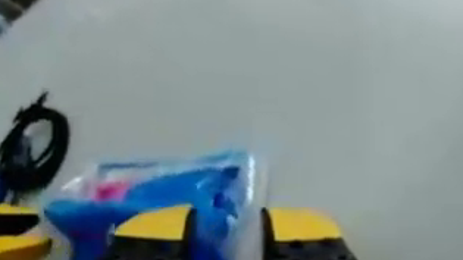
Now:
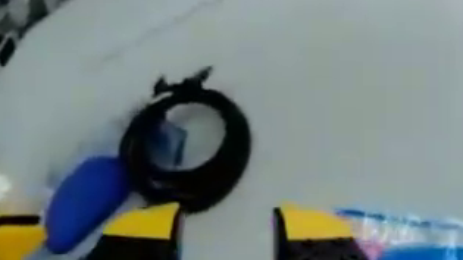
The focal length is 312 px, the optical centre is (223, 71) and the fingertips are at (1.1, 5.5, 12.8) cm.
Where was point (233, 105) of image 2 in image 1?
[64, 117]
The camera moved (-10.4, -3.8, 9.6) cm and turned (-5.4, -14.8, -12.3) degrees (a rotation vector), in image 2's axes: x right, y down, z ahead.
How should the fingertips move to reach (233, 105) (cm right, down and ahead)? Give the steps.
Same point in image 1: (64, 117)
Lens distortion: too large to triangulate
Depth ≈ 23.7 cm
Right of the camera = (x − centre x) × depth / focal length = (233 − 223) × 23.7 / 312 = 0.8 cm
Down from the camera = (y − centre y) × depth / focal length = (105 − 71) × 23.7 / 312 = 2.6 cm
Offset = (right, down, depth) − fingertips = (0.8, 2.6, 23.7) − (1.1, 5.5, 12.8) = (-0.3, -2.9, 10.9) cm
Between the fingers? no
